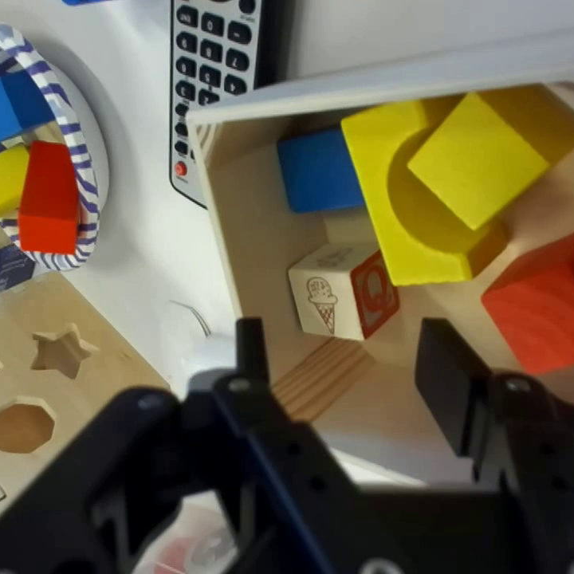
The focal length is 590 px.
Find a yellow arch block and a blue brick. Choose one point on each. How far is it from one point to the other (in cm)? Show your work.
Yellow arch block: at (434, 249), depth ~ 19.1 cm
Blue brick: at (320, 180), depth ~ 22.3 cm
Gap in the image plane ~ 4.3 cm
Depth gap = 22.3 - 19.1 = 3.2 cm
Straight-line distance = sqrt(gap in the image plane**2 + depth gap**2) = sqrt(4.3**2 + 3.2**2) = 5.4 cm
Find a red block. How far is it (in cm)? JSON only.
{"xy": [551, 300], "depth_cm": 17.8}
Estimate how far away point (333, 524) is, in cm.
7.7
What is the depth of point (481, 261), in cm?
19.3
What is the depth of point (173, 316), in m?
0.360
